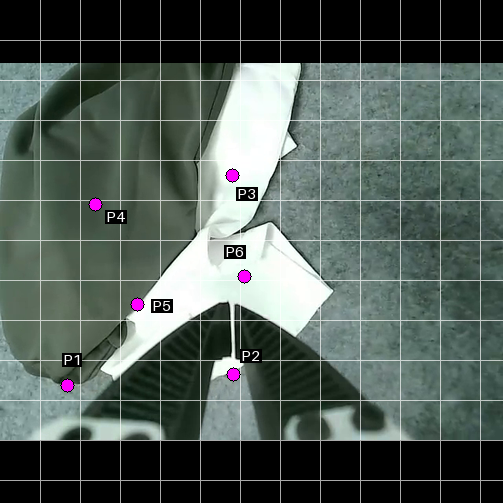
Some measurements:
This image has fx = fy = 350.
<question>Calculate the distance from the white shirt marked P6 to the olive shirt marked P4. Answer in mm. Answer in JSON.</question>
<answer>{"result_mm": 111}</answer>
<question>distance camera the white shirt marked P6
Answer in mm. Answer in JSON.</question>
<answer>{"result_mm": 252}</answer>
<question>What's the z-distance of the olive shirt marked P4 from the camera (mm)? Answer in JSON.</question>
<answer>{"result_mm": 235}</answer>
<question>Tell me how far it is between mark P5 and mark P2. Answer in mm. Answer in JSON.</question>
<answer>{"result_mm": 90}</answer>
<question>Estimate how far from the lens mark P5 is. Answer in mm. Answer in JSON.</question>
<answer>{"result_mm": 247}</answer>
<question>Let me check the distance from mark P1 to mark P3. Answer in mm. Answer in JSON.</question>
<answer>{"result_mm": 219}</answer>
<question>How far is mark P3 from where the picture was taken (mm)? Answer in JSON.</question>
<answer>{"result_mm": 255}</answer>
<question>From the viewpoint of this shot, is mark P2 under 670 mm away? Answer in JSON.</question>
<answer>{"result": true}</answer>
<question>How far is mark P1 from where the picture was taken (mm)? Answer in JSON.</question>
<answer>{"result_mm": 294}</answer>
